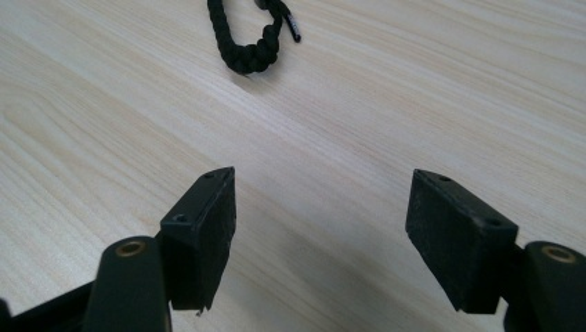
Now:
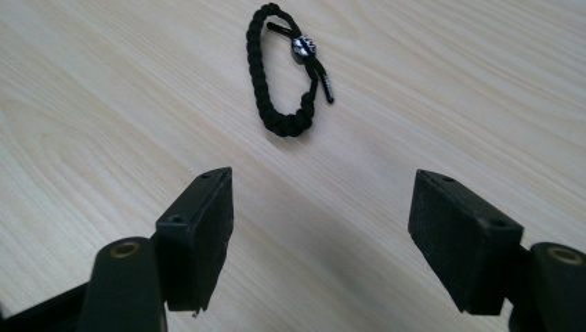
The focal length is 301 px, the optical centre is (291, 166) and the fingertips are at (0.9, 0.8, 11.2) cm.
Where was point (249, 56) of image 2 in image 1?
[208, 2]
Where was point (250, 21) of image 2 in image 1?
out of view
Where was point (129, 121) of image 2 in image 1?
[82, 76]
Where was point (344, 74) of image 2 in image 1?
[311, 14]
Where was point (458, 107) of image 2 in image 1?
[433, 35]
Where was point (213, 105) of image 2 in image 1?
[174, 54]
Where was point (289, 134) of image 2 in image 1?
[254, 70]
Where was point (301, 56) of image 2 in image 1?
out of view
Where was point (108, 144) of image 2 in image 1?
[58, 99]
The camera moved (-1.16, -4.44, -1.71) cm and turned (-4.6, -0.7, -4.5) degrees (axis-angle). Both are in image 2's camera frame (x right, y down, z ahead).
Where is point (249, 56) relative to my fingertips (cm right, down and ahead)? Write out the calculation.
In image 1: (208, 2)
Lens distortion: small
Corrected for the turn = (208, 2) rotated by (4.6, 0.7, 4.5) degrees = (223, -37)
Shift in y = -37 - 56 = -93 px
Pixels from centre = -37 - 166 = -203 px
Depth = (focal length · move down - pixels from centre · move ahead) / shift = (301 · (-4.44) - (-203) · (-1.71)) / (-93) = (-1336.44 - 347.13) / (-93) = -1683.57 / (-93) = 18.1 cm
Right of the camera = (x - centre x) · depth / focal length = (249 - 291) · 18.1 / 301 = -2.5 cm
Down from the camera = (y - centre y) · depth / focal length = (56 - 166) · 18.1 / 301 = -6.6 cm
Offset = (right, down, depth) - fingertips = (-2.5, -6.6, 18.1) - (0.9, 0.8, 11.2) = (-3.4, -7.4, 6.9) cm
Between the fingers? no
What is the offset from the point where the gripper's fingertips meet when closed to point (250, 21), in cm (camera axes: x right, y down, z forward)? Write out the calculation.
In image 1: out of view, so can't triangulate
Depth by eye ≈ 18.3 cm
Right of the camera = (x - centre x) · depth / focal length = (250 - 291) · 18.3 / 301 = -2.5 cm
Down from the camera = (y - centre y) · depth / focal length = (21 - 166) · 18.3 / 301 = -8.8 cm
Offset = (right, down, depth) - fingertips = (-2.5, -8.8, 18.3) - (0.9, 0.8, 11.2) = (-3.4, -9.6, 7.1) cm
Between the fingers? no
